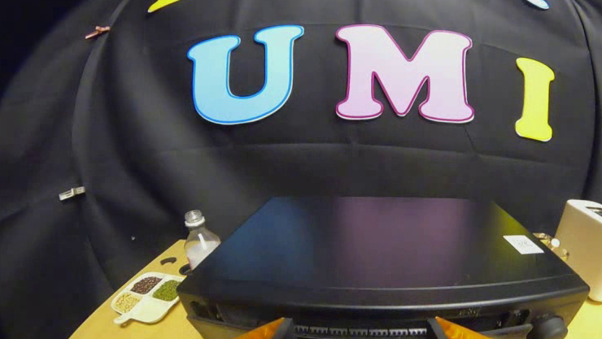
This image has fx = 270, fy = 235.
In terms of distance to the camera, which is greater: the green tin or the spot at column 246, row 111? not visible
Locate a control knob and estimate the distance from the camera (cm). column 547, row 331, 9.2 centimetres
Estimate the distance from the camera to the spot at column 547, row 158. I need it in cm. 55.8
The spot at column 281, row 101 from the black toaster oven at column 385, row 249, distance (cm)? 56.0
